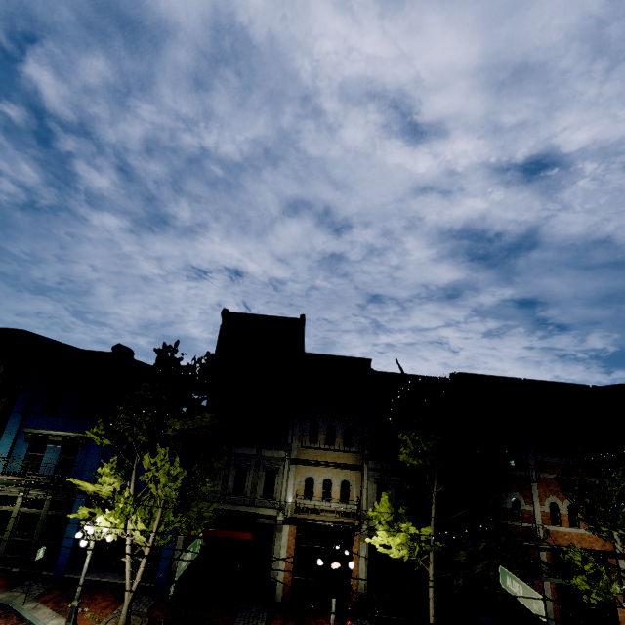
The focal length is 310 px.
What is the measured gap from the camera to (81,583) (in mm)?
12156

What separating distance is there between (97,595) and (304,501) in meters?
9.99

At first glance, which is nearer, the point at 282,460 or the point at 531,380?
the point at 282,460

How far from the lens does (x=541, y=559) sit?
15977mm

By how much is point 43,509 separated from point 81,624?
22.1 ft

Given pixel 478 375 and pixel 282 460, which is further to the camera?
pixel 478 375

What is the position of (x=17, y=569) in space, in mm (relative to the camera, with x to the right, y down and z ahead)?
(-14468, 12602, 15305)

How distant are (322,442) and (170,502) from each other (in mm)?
8149

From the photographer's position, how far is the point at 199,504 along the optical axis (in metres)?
14.6

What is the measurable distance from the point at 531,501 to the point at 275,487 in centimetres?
1392

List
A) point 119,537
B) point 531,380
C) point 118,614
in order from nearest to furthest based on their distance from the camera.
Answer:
point 118,614
point 119,537
point 531,380

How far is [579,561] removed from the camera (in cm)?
1374

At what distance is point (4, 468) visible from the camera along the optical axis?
664 inches

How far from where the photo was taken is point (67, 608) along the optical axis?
42.5ft

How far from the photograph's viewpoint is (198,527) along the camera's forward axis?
12688 millimetres

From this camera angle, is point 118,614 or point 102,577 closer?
point 118,614

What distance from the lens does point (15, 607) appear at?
41.4 feet

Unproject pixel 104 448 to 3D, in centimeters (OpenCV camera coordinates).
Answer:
(-1150, 755, 1731)

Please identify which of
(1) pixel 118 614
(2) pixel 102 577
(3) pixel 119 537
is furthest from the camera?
(3) pixel 119 537

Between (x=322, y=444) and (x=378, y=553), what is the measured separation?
19.1 ft

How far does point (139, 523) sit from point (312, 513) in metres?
7.90

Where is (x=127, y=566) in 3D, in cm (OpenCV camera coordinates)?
(-759, 1044, 1282)

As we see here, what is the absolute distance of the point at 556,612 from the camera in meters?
15.4
